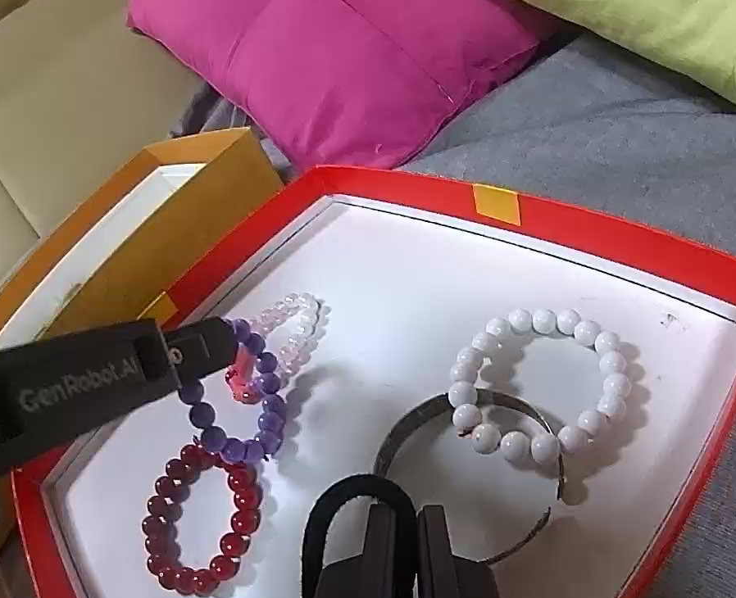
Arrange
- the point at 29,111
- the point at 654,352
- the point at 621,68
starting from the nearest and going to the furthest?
the point at 654,352
the point at 621,68
the point at 29,111

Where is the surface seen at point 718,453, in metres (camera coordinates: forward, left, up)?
(0.103, -0.090, -0.036)

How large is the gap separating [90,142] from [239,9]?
0.217 meters

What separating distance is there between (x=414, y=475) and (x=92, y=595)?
0.161m

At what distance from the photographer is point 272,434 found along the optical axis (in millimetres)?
190

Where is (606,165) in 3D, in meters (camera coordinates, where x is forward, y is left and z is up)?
(0.266, -0.137, 0.083)

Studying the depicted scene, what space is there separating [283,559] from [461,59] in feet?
1.166

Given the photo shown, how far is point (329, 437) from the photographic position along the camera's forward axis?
18.7 centimetres

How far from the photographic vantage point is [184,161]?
16.44 inches

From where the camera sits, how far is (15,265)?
394 millimetres

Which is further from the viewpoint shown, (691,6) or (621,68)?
(621,68)

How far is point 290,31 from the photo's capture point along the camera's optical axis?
1.153 feet

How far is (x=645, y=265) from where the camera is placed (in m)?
0.175

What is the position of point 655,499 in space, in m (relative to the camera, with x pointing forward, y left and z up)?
(0.124, -0.086, -0.057)

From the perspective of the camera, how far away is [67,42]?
1.558 feet

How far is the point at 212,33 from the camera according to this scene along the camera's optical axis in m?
0.378

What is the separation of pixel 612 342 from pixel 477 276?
7.4 cm

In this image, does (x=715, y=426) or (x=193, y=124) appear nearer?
(x=715, y=426)

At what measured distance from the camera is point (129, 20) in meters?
0.465

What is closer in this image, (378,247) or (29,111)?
(378,247)

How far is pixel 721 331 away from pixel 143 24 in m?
0.568

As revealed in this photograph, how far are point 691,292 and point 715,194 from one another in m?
0.104

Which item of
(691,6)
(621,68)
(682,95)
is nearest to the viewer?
(691,6)
